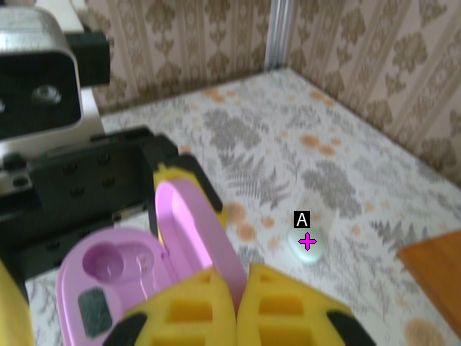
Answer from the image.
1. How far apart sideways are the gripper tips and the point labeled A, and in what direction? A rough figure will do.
105 millimeters right
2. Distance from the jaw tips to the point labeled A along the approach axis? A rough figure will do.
244 millimeters
